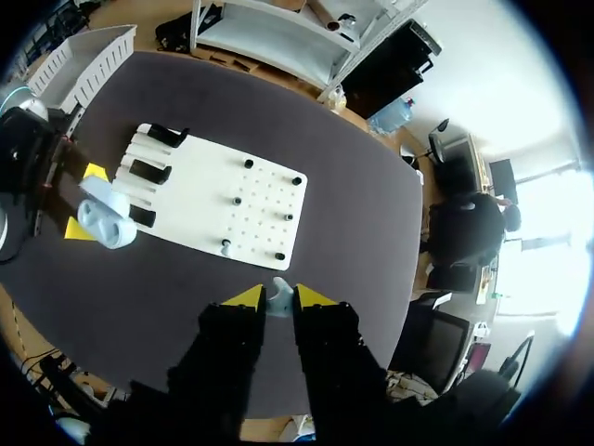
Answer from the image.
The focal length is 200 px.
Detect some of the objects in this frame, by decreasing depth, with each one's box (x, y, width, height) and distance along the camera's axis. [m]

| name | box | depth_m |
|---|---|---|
| blue water bottle | [368, 98, 47, 38] | 1.258 |
| white pegboard | [113, 124, 194, 146] | 0.264 |

